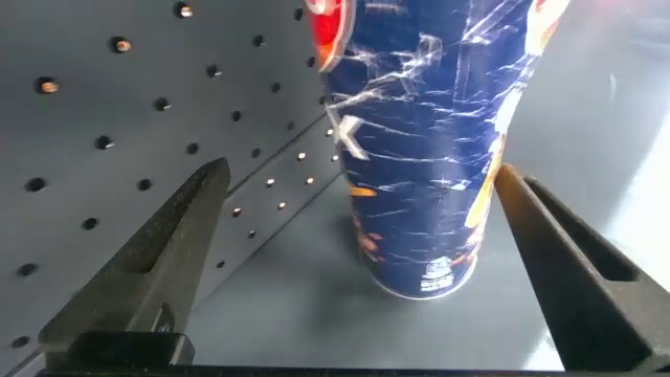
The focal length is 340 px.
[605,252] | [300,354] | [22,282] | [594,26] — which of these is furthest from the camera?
[594,26]

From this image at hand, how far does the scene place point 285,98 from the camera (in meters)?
0.176

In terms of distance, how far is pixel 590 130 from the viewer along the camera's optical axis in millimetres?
252

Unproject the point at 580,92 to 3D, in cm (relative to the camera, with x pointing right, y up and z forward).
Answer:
(20.2, 8.2, 27.8)

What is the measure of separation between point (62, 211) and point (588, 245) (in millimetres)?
169

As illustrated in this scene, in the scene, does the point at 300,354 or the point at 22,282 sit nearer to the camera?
the point at 22,282

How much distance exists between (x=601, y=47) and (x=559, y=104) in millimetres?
96

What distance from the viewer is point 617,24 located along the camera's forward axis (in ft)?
1.076

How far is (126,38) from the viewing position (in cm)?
11.3

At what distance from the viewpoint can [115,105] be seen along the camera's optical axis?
0.395 ft

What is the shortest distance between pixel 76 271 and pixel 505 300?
0.671 ft

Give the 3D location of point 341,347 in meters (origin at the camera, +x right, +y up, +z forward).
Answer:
(0.004, -0.080, 0.177)

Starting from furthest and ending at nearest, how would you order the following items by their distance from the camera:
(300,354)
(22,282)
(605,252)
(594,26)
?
(594,26), (300,354), (22,282), (605,252)

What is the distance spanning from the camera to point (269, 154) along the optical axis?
0.612 ft

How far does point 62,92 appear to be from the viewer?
0.352ft

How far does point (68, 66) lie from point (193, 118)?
46 mm

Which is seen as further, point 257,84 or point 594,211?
point 594,211

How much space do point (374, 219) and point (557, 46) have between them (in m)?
0.298

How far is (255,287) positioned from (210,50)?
13.0 centimetres

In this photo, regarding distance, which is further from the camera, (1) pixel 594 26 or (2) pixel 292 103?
(1) pixel 594 26

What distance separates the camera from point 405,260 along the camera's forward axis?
6.28 inches

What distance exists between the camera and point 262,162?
0.609 feet

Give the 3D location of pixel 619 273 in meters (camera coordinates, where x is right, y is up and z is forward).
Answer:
(0.068, -0.019, 0.081)
